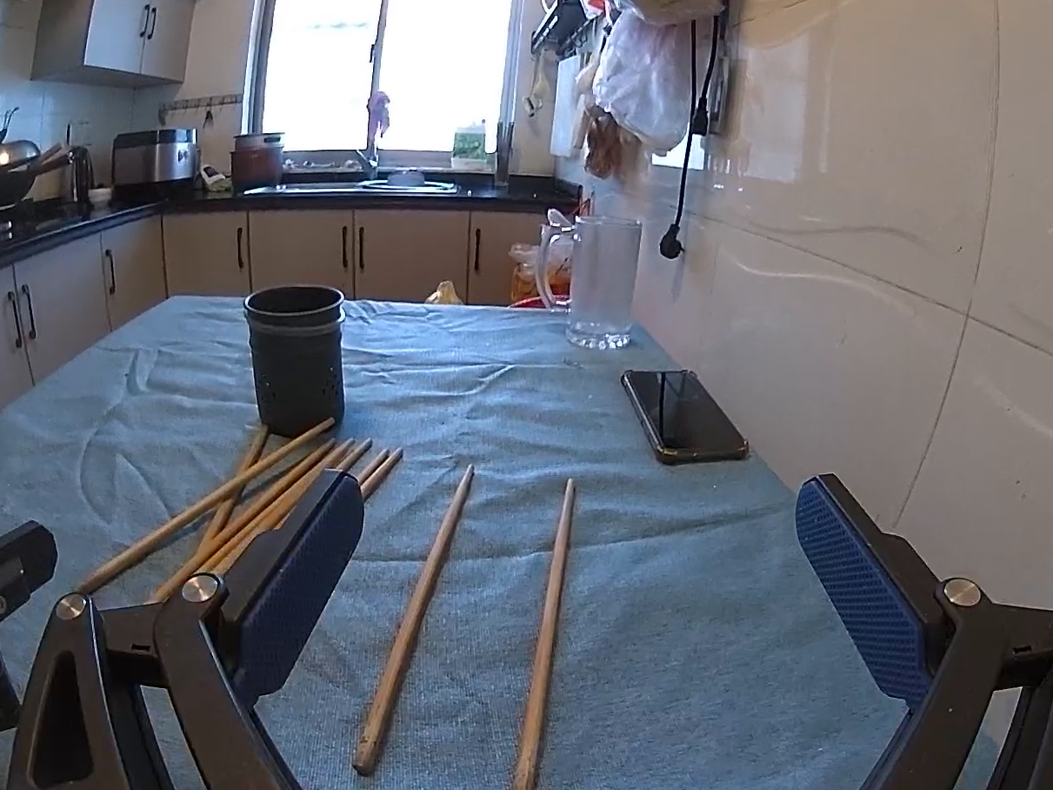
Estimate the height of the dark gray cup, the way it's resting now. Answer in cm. 9.8 cm
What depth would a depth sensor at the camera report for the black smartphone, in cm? 45.3 cm
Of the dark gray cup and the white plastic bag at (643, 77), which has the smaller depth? the dark gray cup
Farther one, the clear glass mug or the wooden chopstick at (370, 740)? the clear glass mug
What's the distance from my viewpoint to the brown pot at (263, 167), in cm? 172.2 cm
